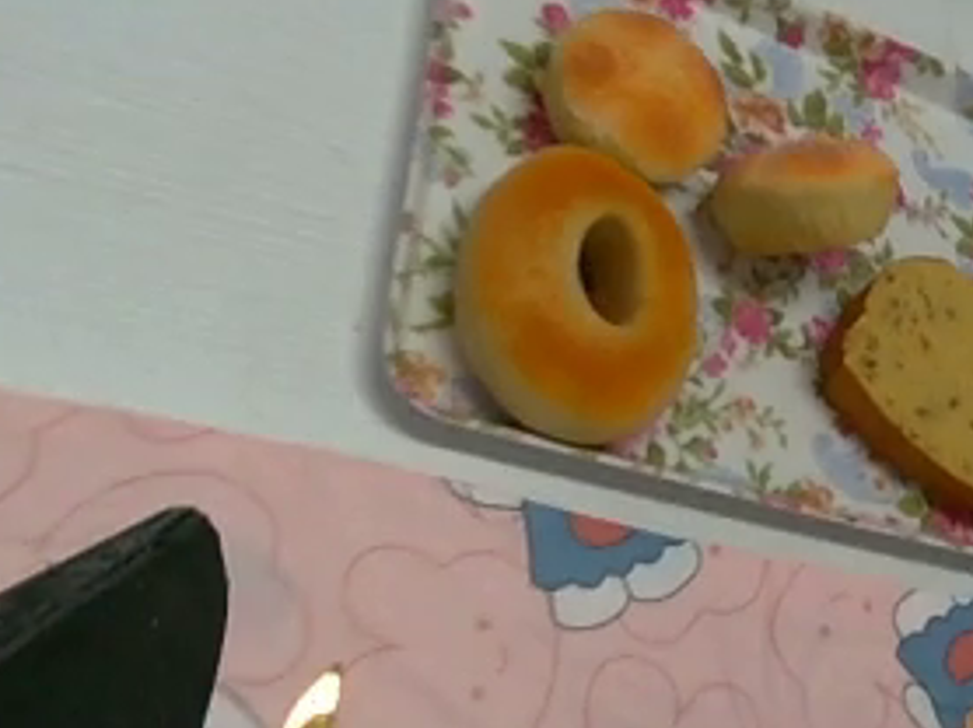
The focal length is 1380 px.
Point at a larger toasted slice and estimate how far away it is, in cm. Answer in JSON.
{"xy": [929, 369], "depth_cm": 50.3}
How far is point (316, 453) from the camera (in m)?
0.409
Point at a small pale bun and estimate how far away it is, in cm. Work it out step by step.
Location: (810, 194)
Edges: (708, 204), (896, 187)
Size in the image = sqrt((896 - 708)^2 + (204 - 187)^2) = 189 px
Physical size ≈ 6.5 cm
Depth = focal length * physical size / size in the image = 1380 * 6.5 / 189 = 47.5 cm
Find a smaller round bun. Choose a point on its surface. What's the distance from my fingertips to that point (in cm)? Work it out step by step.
Where the fingertips would meet: pixel (599, 546), depth ≈ 14.9 cm
Smaller round bun: pixel (631, 96), depth ≈ 46.1 cm
Forward = object depth - fingertip depth = 46.1 - 14.9 = 31.2 cm
Right of the fingertips ≈ 0.0 cm
Down from the fingertips ≈ -11.6 cm
Total distance = sqrt(forward^2 + right^2 + down^2) = sqrt(31.2^2 + 0.0^2 + (-11.6)^2) = 33.3 cm
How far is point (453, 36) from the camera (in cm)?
47.6
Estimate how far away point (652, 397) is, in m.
0.432
